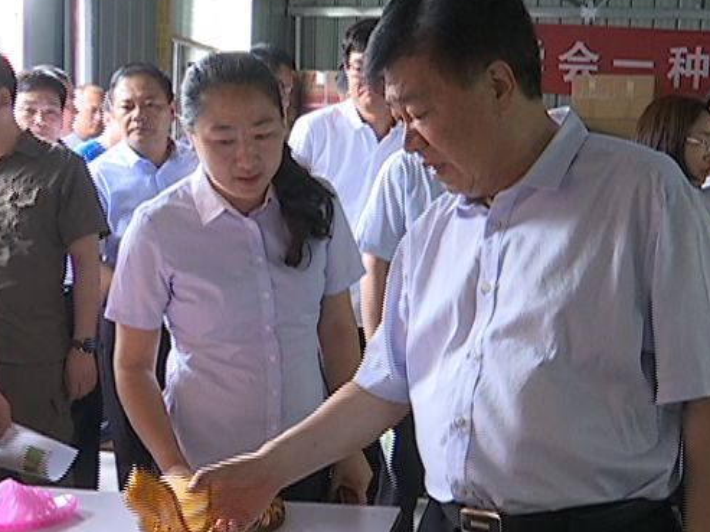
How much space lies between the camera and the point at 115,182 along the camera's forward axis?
3.02m

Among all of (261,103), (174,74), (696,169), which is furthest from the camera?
(174,74)

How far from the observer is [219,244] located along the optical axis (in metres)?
1.66

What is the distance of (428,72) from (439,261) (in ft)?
0.79

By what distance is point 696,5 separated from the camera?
27.2 ft

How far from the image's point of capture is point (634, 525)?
3.55 ft

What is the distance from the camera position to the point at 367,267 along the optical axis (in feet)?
8.26

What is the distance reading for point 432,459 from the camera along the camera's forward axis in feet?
3.87

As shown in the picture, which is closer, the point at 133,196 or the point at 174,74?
the point at 133,196

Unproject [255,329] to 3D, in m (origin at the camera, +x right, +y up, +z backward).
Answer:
(-0.17, -0.11, -1.67)

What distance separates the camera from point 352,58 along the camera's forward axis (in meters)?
2.74

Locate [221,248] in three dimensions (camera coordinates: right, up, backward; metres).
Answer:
(-0.22, 0.03, -1.66)

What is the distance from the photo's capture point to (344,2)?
348 inches

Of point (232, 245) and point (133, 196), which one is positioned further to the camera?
point (133, 196)

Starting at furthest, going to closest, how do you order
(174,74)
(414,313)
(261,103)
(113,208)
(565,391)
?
(174,74) → (113,208) → (261,103) → (414,313) → (565,391)

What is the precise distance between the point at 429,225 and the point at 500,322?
21 cm

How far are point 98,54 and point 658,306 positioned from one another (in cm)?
429

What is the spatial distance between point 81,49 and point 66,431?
270cm

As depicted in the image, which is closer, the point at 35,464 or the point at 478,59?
the point at 478,59

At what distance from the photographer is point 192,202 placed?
5.50 ft

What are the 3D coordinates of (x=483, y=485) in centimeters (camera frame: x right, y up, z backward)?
(14, -25, -110)

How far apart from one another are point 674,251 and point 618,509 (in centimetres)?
29

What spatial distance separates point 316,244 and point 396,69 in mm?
654
